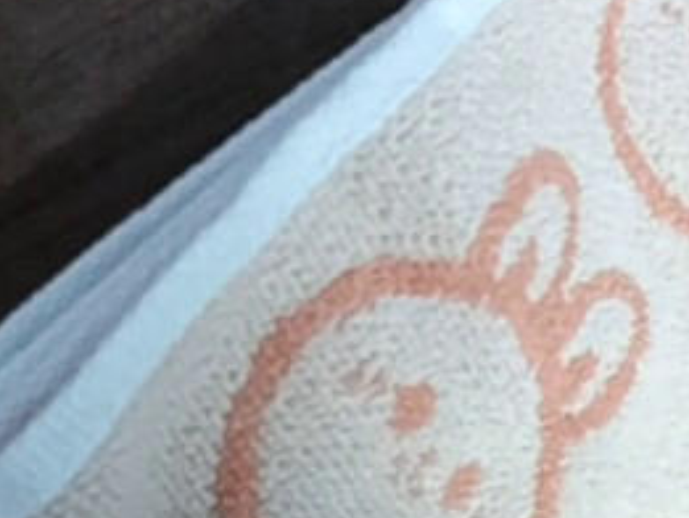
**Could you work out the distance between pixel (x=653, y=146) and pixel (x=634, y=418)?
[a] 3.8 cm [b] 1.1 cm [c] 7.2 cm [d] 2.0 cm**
[a]

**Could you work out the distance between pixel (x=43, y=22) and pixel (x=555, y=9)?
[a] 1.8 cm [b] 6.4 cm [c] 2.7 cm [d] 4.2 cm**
[b]

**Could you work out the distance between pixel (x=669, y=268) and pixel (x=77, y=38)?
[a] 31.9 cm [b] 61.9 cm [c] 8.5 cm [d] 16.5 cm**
[c]

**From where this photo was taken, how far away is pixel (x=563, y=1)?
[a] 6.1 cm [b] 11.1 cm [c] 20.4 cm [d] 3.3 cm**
[b]

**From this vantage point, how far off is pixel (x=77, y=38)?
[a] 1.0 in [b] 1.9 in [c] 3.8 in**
[c]

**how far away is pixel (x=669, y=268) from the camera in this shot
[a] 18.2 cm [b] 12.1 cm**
[b]

